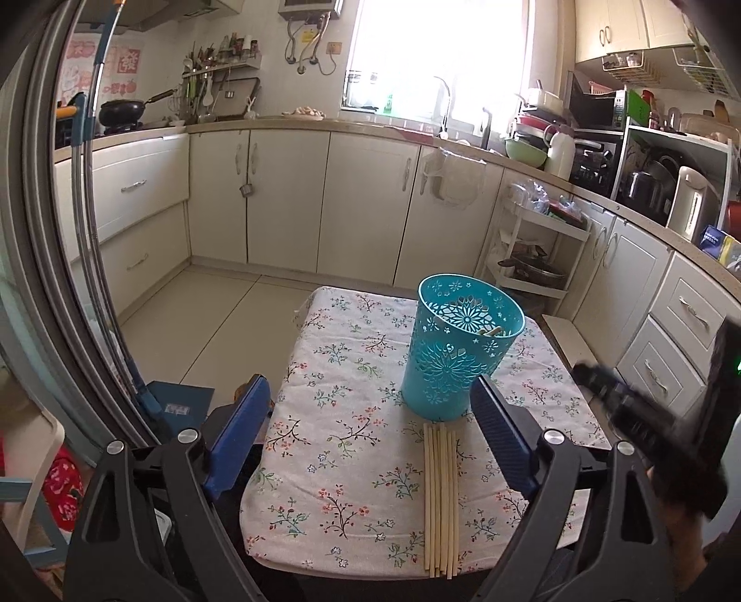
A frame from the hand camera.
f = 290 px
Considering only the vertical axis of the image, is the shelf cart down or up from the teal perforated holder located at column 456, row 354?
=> up
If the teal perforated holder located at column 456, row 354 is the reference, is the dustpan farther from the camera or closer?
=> farther
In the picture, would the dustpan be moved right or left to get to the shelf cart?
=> right
